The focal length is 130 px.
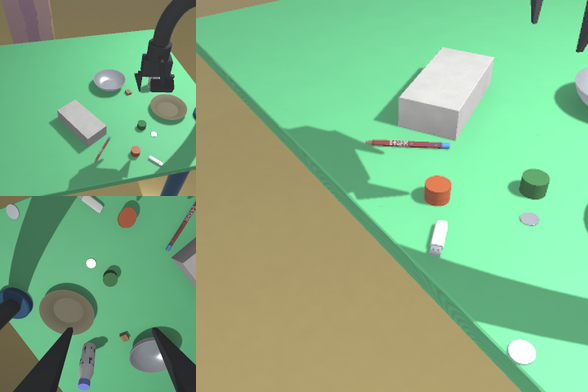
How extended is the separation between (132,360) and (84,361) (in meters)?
0.153

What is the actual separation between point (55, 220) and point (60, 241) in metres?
0.039

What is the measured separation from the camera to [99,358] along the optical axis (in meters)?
0.452

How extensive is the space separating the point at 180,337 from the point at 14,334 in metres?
1.984

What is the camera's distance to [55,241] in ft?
0.922

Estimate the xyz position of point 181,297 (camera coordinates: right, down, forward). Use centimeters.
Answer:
(21.5, 1.0, 32.6)

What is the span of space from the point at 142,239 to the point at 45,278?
0.244 metres

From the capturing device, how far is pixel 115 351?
1.413ft

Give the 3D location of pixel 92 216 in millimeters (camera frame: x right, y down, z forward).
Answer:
(-11, -154, 255)

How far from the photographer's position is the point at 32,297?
1.146ft

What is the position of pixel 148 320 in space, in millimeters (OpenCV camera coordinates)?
(143, 75, 364)

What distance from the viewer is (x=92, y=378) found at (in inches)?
19.99

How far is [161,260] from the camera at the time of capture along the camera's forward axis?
0.939ft

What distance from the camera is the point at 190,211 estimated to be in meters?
0.236

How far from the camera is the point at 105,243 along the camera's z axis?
0.908 feet

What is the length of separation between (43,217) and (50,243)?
0.165 ft

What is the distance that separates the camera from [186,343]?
0.396 m
